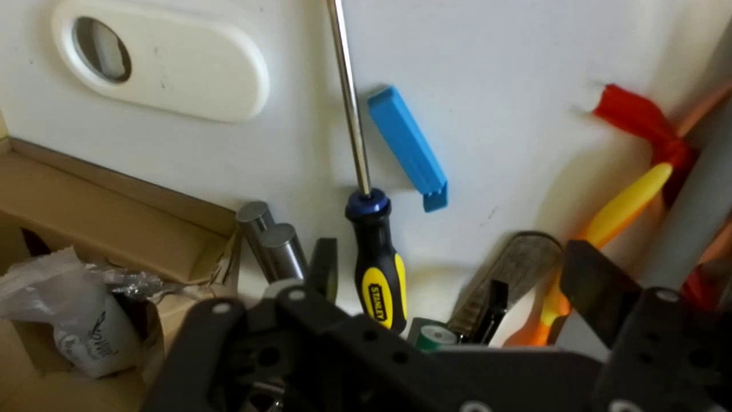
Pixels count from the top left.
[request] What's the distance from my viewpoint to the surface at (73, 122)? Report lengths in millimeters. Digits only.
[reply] 232
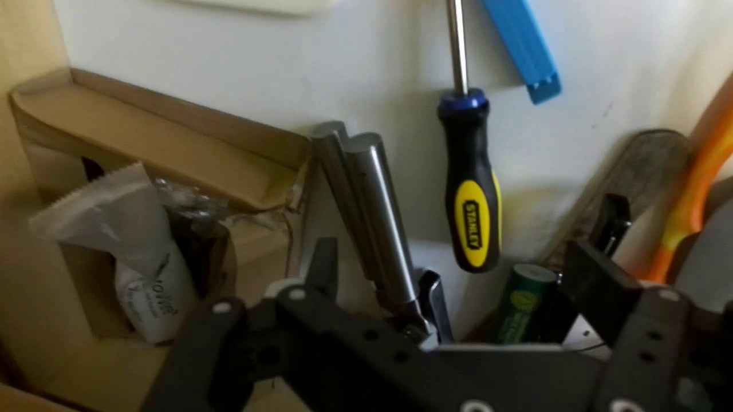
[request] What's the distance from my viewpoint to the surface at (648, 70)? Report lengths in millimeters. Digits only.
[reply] 169
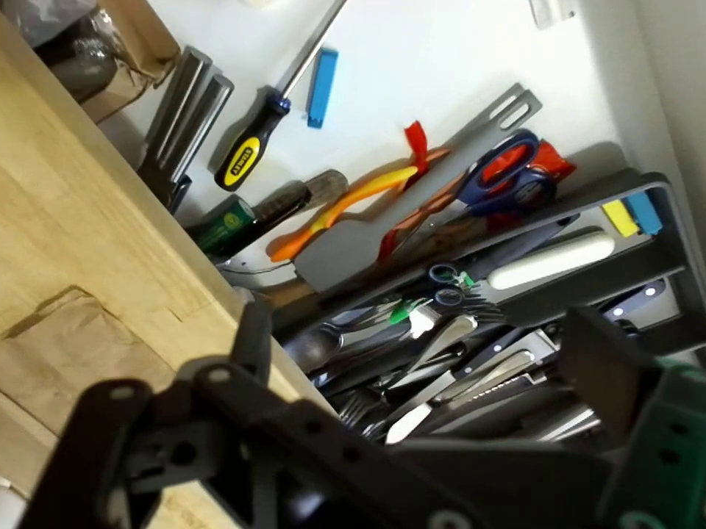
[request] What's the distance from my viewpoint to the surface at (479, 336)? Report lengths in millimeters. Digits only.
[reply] 559
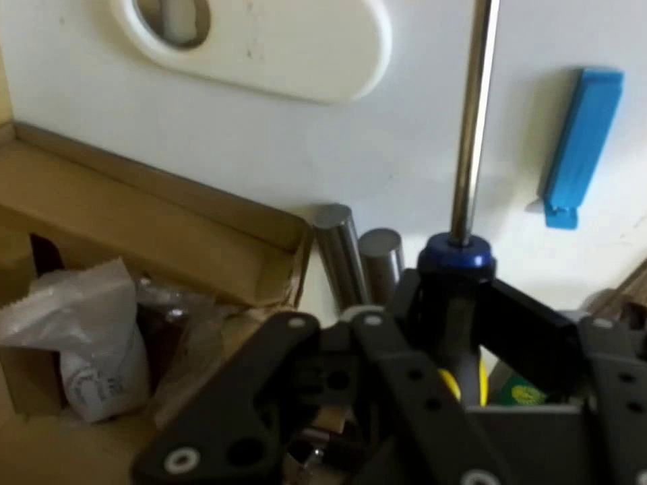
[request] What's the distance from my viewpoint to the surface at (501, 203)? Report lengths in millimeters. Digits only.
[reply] 206
